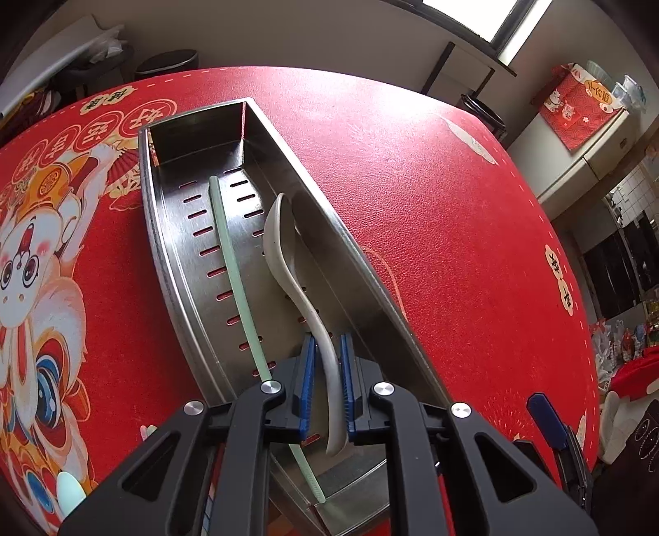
The range from the camera to the point at column 451, row 320 is 0.176m.
The point at column 175, row 93 and the point at column 275, row 433 sit about 0.359m from each other.
The range from the camera to the point at column 155, row 283 is 0.131m.
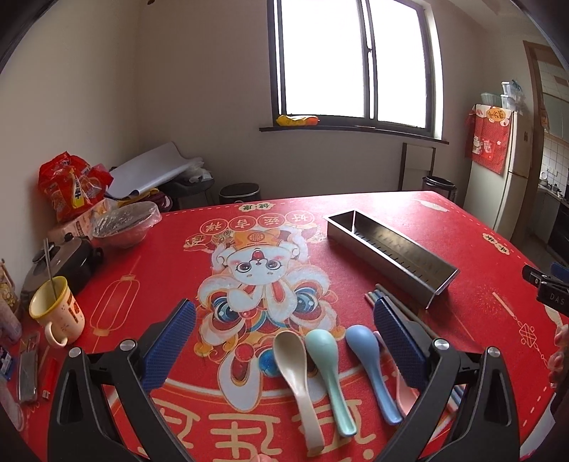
The range from the camera to the point at column 322, row 404 is 0.178m.
The point at column 356, row 399 and the point at column 218, row 293 sit about 0.253m from each other.
The range from the camera to the point at column 176, row 365 is 0.216m.
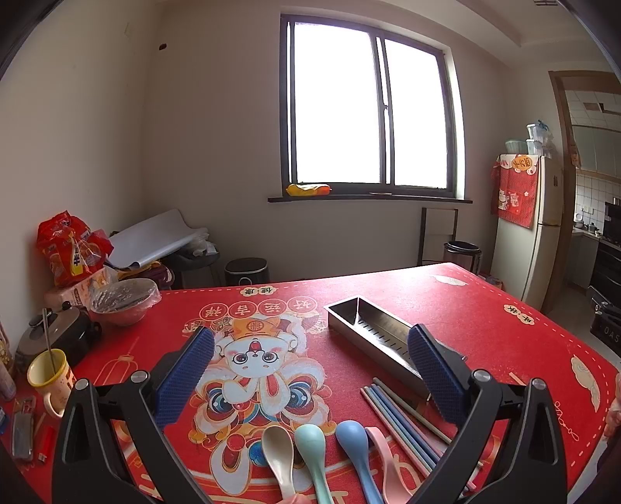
The range from the camera to the point at column 360, row 132 is 1.429m.
The point at column 379, row 261 and the point at column 173, row 73 sit about 1.853m from each other.
The range from the camera to the point at column 173, row 73 is 0.961m.
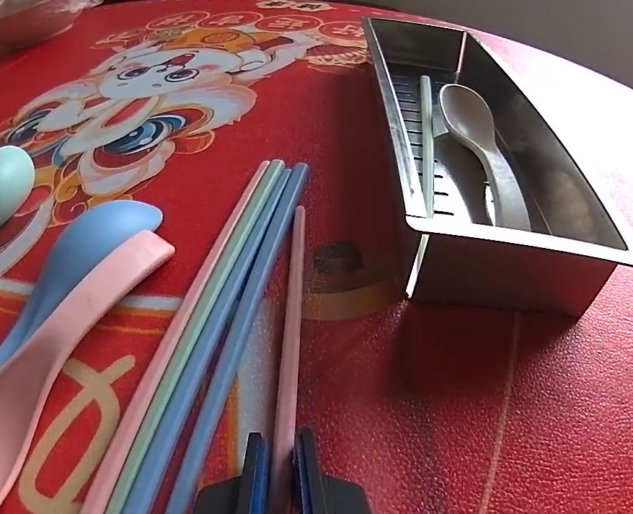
The range from the camera to the point at column 443, row 258 is 0.149m.
The point at column 27, row 52 and the point at column 426, row 398 sit about 0.634m from each other.
The range from the camera to the point at column 10, row 164 is 0.195m.
